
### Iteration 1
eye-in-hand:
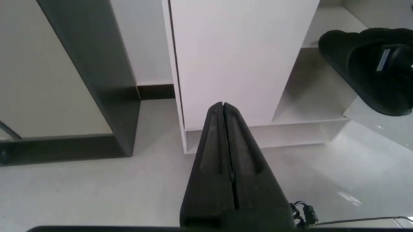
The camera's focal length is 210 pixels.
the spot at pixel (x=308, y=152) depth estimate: 64 cm
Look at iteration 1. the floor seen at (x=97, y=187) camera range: 55 cm
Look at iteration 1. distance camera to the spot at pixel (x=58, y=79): 37 cm

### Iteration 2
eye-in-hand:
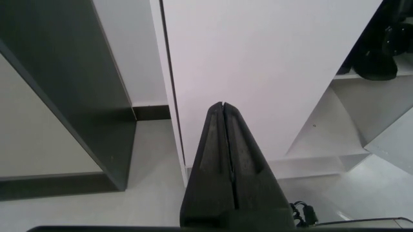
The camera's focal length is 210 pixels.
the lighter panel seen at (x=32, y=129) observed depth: 32 cm
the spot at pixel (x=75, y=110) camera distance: 33 cm
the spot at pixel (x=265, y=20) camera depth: 22 cm

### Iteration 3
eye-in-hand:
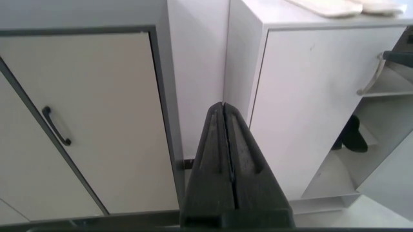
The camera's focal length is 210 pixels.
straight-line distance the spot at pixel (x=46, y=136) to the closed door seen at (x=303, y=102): 49 cm
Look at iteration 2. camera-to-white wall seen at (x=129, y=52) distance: 48 cm
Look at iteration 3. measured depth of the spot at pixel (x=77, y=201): 58 cm

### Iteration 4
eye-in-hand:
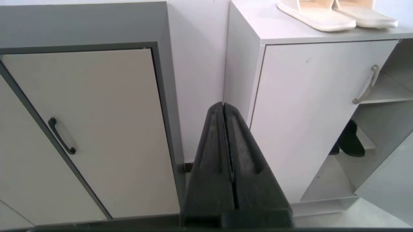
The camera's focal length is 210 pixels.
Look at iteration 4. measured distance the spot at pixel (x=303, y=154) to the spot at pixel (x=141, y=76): 41 cm
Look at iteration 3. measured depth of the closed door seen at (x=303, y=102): 39 cm
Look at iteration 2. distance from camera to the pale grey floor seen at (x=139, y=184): 55 cm
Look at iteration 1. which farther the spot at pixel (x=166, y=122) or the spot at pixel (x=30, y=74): the spot at pixel (x=166, y=122)
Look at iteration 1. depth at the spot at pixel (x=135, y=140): 64 cm
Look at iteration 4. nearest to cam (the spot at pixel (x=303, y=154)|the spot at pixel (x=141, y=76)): the spot at pixel (x=141, y=76)
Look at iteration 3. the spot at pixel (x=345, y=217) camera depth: 77 cm
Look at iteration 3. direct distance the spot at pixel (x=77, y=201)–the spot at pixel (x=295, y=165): 60 cm
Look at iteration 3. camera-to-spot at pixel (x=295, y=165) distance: 54 cm
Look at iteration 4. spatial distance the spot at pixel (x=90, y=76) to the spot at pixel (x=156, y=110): 12 cm
